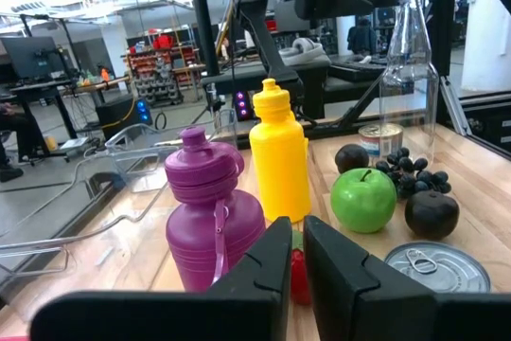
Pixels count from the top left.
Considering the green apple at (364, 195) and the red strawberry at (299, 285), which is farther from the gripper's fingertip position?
The green apple.
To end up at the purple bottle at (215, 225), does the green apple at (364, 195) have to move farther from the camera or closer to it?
Closer.
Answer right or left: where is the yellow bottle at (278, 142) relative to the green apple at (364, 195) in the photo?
Left.
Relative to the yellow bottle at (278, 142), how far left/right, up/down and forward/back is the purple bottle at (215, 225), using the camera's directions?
Left: 4.6 centimetres, down: 7.2 centimetres and back: 18.7 centimetres.
